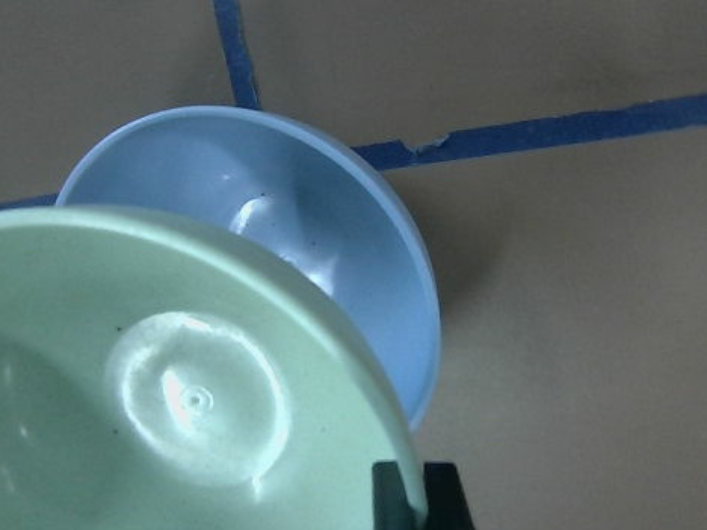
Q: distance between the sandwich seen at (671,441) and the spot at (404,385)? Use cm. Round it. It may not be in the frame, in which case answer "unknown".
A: unknown
Q: Give a pixel on a green bowl, and its distance along the optical axis in cm. It may not be in the frame, in which case answer "unknown".
A: (103,420), 20 centimeters
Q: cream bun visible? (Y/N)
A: N
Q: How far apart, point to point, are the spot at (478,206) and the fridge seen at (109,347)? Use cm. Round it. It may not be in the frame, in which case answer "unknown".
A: unknown
